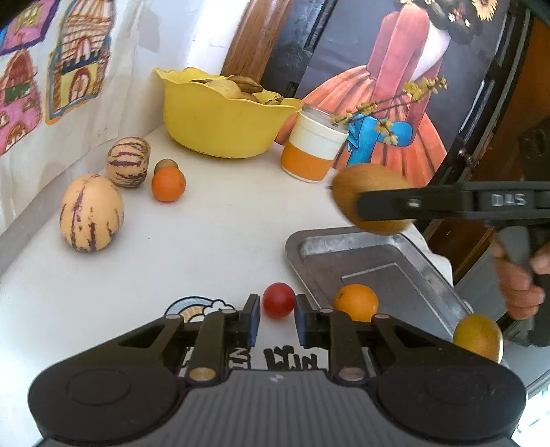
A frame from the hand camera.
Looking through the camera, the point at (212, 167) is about 30.7 centimetres away.
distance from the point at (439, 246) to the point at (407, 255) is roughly 74.1 centimetres
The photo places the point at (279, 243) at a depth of 23.8 centimetres.
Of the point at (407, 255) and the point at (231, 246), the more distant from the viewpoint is the point at (407, 255).
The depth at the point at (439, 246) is 87.1 centimetres.
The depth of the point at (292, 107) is 27.7 centimetres.
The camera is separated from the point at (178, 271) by 17.1 centimetres.
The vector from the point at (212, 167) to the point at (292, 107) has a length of 12.4 centimetres.
